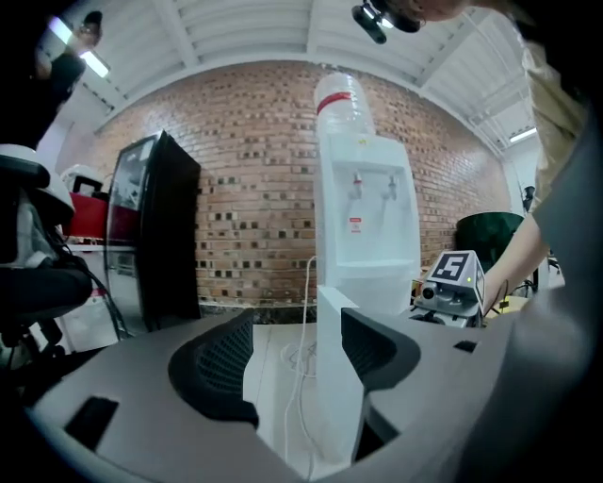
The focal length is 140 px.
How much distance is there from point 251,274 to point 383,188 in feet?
2.668

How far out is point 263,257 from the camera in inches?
33.46

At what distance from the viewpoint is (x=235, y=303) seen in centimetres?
82.7

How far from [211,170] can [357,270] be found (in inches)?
41.37

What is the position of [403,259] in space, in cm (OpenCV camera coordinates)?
(31.6, 6.1, 37.3)

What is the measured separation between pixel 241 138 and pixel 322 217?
3.040ft

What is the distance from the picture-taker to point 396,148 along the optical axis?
1.182ft

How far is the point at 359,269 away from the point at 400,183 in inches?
11.65

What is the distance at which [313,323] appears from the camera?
33.41 inches

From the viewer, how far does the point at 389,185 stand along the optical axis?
36.2 centimetres

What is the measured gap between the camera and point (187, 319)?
639mm

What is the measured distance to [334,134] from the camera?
1.206 feet

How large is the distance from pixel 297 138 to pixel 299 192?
0.419 metres

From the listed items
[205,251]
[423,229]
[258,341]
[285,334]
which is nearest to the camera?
[258,341]

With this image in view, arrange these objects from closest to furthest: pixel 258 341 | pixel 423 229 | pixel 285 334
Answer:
pixel 258 341, pixel 285 334, pixel 423 229

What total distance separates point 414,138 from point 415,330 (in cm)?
173.3

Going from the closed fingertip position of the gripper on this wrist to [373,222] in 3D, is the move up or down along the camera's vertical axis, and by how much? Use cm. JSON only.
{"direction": "up", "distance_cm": 10.6}

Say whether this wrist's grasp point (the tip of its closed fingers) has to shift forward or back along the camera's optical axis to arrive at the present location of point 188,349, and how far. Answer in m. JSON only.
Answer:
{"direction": "back", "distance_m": 0.071}

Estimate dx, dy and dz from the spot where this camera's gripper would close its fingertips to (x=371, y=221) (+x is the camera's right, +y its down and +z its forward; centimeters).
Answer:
(20.4, -10.8, 28.0)

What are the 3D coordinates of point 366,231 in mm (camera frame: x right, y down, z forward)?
(196, -24, 391)

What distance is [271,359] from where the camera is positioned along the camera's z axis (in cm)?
52.1

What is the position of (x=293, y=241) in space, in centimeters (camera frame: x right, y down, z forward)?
(-3.8, 1.3, 86.6)

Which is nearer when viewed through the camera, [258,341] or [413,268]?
[413,268]

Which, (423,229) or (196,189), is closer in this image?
(196,189)

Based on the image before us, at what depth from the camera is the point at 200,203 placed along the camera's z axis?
0.818 meters

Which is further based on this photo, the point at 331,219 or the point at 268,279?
the point at 268,279

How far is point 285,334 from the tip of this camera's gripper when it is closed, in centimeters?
79.3
